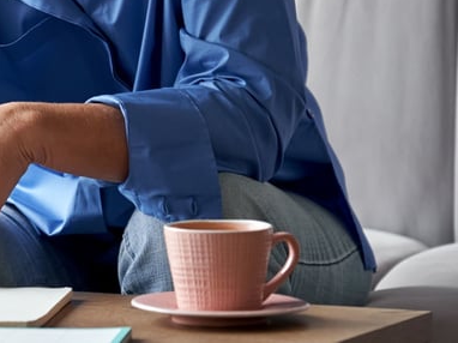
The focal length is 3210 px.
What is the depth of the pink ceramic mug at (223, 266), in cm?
305.3
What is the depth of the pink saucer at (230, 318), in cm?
306.7
